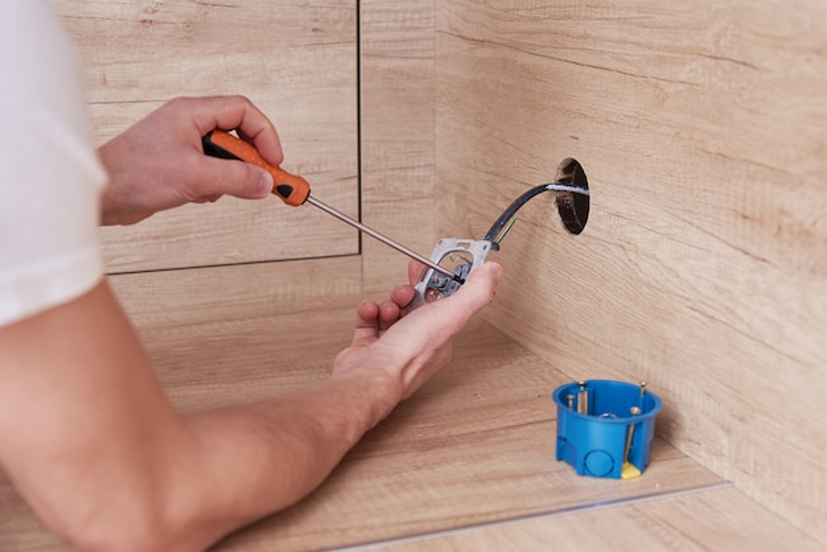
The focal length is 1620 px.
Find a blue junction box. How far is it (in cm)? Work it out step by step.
Pixel: (605, 427)
Edge pixels: (551, 396), (650, 445)
Span in pixels = √((650 - 551)² + (445 - 396)²) = 110 px
True span ≈ 6.9 cm
Distance from the camera = focal length × true span / span in pixels = 1620 × 6.9 / 110 = 101.6 cm
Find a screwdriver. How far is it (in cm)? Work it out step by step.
Pixel: (300, 190)
Edge pixels: (208, 135), (461, 283)
Span in pixels = √((461 - 208)² + (283 - 135)²) = 293 px
True span ≈ 20.1 cm
Distance from the camera = focal length × true span / span in pixels = 1620 × 20.1 / 293 = 111.1 cm
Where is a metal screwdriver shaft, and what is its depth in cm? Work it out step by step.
Pixel: (383, 238)
Edge pixels: (307, 198), (463, 281)
Span in pixels = √((463 - 307)² + (281 - 198)²) = 177 px
True span ≈ 12.5 cm
Distance from the camera = focal length × true span / span in pixels = 1620 × 12.5 / 177 = 114.4 cm
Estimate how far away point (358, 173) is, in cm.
139.7
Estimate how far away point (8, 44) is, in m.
0.795
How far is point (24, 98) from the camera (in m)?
0.788
